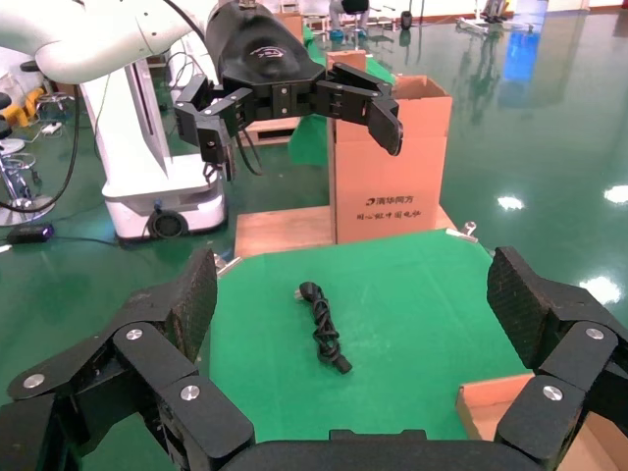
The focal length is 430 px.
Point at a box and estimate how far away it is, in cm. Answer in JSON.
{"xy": [384, 185], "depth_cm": 158.4}
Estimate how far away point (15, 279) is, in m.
2.089
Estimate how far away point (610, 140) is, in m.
2.878
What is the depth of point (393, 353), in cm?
70.9
